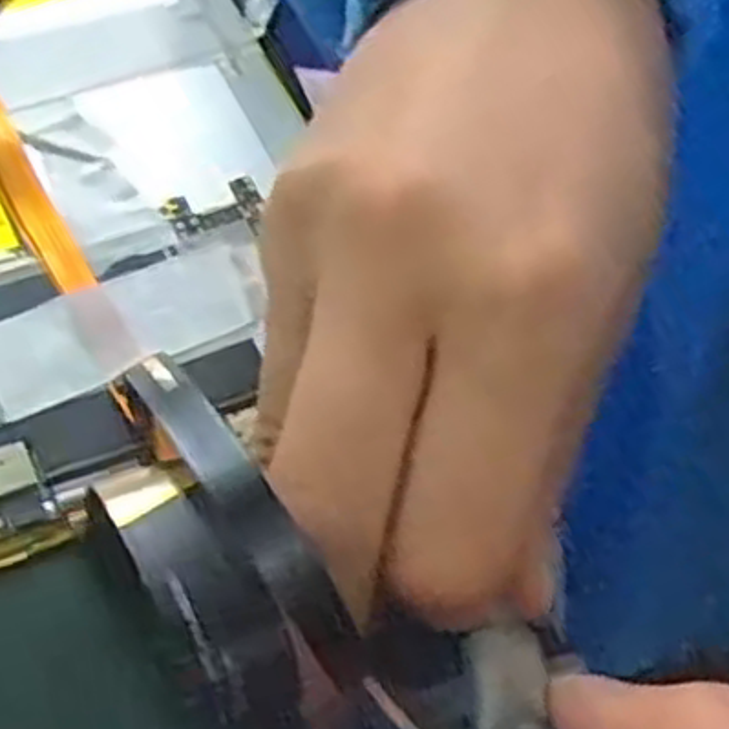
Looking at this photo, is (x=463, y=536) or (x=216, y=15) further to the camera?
(x=216, y=15)

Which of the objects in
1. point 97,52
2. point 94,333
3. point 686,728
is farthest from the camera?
point 97,52

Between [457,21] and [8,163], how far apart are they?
96 millimetres

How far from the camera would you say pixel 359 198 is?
0.162 metres

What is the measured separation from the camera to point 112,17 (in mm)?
256

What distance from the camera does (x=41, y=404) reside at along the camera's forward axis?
20.2 cm

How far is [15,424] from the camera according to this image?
19.9 cm

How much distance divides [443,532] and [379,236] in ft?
0.133

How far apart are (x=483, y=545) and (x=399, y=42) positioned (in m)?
0.087

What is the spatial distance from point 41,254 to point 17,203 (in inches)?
0.58

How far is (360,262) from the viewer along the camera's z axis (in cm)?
16.1

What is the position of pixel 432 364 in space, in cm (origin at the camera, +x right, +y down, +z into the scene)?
(0.9, 0.0, 15.8)

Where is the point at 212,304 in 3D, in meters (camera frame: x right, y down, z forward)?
(-0.028, -0.011, 0.218)

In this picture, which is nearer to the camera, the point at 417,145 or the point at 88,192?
the point at 417,145

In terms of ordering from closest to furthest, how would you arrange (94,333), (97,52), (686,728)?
(686,728)
(94,333)
(97,52)

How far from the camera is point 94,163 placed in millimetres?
234

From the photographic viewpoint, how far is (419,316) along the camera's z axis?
6.22 inches

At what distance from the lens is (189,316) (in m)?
0.215

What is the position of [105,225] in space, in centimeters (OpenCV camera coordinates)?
(-5.0, -2.7, 22.6)

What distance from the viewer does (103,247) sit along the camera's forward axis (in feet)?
0.728

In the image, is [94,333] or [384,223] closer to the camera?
[384,223]

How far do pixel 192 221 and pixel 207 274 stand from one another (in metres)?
0.014

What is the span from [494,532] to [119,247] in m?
0.100
